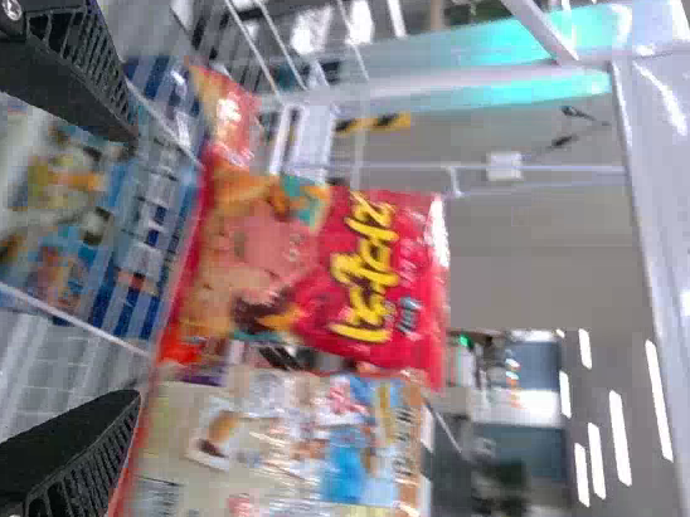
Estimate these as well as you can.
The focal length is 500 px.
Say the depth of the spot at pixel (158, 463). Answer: approximately 30.0 centimeters
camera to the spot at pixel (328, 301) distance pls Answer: approximately 36.7 centimeters
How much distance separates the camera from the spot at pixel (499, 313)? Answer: approximately 214.1 centimeters
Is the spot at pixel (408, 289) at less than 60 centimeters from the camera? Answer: yes
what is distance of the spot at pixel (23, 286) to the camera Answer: approximately 39.7 centimeters
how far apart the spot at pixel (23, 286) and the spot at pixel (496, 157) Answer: approximately 175.7 centimeters
